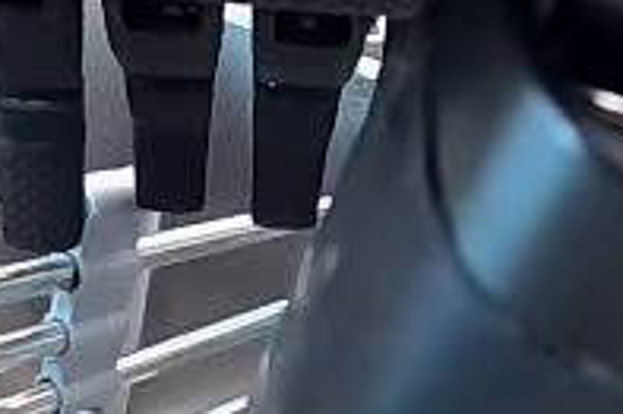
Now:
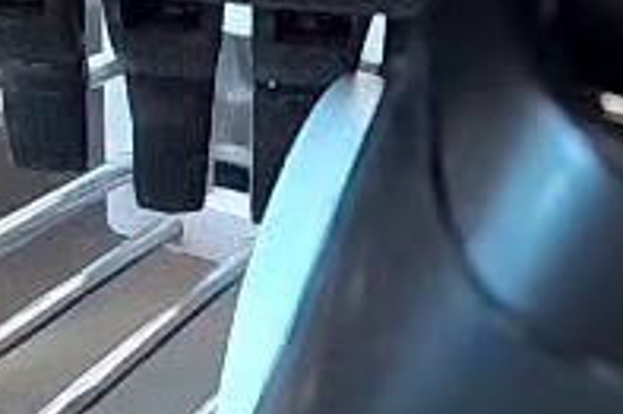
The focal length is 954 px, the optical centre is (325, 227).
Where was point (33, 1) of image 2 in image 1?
on the gripper
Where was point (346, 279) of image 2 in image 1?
on the gripper
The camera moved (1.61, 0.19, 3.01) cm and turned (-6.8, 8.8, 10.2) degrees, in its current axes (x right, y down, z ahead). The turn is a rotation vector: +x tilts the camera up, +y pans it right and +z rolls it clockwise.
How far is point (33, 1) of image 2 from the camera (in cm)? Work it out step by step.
In image 1: it moves with the camera, so can't triangulate
Depth ≈ 12.1 cm
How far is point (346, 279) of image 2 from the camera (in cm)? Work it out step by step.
In image 1: it moves with the camera, so can't triangulate
Depth ≈ 6.4 cm
